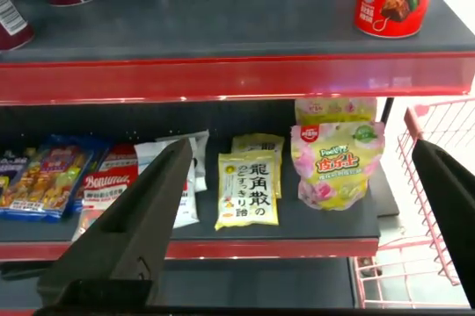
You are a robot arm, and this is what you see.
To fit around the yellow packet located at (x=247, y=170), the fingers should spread 11.8 cm.
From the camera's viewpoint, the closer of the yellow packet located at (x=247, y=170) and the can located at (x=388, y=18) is the can.
